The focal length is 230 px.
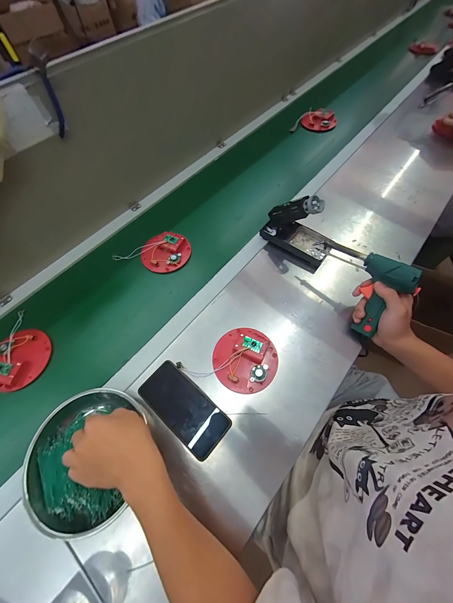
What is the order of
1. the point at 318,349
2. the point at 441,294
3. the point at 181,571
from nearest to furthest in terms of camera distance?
the point at 181,571 < the point at 318,349 < the point at 441,294

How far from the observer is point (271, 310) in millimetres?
489

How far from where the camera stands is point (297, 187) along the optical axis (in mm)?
1178

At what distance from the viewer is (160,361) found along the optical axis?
445 millimetres

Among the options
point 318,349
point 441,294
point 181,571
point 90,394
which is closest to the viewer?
point 181,571

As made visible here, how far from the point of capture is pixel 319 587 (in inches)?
11.50

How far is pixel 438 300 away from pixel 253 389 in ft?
3.60

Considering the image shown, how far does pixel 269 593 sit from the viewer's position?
0.798ft

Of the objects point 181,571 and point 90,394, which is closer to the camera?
point 181,571

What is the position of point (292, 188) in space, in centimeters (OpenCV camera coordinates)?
(33.3, -57.5, 117.5)

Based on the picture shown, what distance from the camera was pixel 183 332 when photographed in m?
0.48

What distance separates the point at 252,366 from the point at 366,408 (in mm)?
244

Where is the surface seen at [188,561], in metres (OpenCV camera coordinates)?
(-0.044, 0.302, 0.269)

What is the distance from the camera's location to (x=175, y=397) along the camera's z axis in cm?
41.2

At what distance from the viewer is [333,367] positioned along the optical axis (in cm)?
43.4

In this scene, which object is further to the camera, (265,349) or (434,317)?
(434,317)

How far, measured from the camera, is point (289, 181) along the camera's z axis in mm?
1116

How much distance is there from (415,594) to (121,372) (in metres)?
0.44

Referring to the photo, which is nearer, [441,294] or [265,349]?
[265,349]

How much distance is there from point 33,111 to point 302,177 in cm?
102.4

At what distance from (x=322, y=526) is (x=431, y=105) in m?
1.25

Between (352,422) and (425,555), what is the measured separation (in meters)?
0.27

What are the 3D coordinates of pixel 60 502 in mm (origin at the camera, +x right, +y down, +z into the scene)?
(-246, 298, 344)
